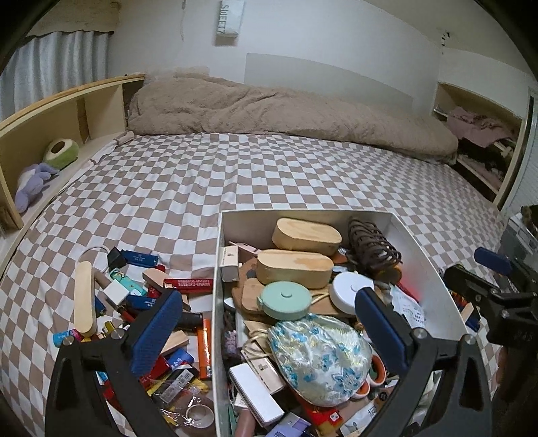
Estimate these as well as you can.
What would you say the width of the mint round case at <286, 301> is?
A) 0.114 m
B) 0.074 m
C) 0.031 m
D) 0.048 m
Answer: D)
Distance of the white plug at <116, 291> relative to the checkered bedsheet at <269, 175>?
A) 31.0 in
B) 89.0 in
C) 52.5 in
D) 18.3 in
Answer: D)
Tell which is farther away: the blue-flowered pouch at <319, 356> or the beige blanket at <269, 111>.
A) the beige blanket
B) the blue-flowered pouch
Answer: A)
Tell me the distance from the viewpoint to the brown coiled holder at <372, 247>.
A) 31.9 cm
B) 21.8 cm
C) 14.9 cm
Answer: B)
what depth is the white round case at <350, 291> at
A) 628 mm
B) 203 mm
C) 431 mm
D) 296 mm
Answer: B)
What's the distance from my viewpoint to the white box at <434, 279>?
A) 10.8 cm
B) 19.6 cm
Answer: B)
